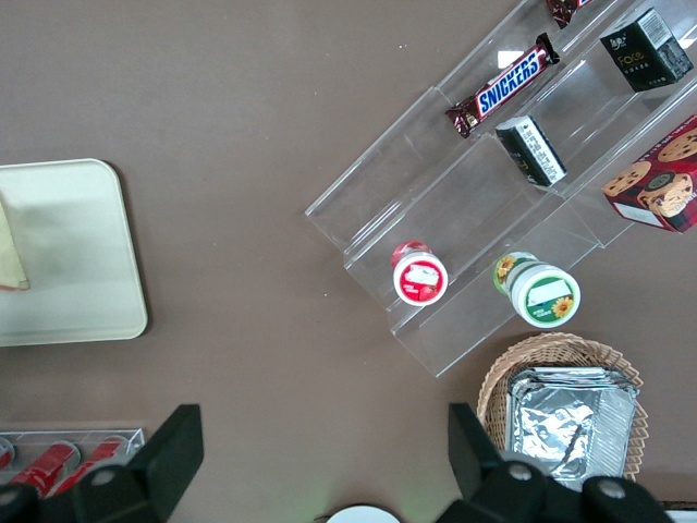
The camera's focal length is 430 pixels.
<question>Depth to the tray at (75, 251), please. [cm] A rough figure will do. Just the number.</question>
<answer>62</answer>
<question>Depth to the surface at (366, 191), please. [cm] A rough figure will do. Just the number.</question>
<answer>58</answer>
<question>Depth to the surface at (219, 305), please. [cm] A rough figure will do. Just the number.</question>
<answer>63</answer>
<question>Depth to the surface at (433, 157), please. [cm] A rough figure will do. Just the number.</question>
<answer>57</answer>
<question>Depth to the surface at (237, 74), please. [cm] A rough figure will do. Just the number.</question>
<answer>55</answer>
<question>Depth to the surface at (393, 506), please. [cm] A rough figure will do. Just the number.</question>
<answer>70</answer>
